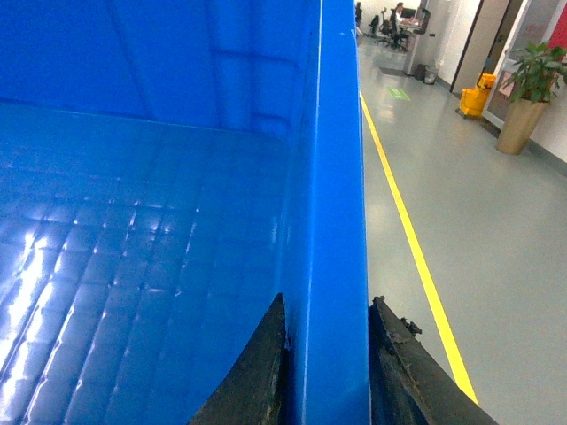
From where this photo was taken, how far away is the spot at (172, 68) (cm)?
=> 25.2 cm
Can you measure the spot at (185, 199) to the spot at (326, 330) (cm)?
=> 21.7 cm
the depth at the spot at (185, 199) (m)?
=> 0.271 m
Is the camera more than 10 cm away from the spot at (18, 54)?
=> yes
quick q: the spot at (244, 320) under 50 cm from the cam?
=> yes
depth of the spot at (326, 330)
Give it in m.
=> 0.076 m
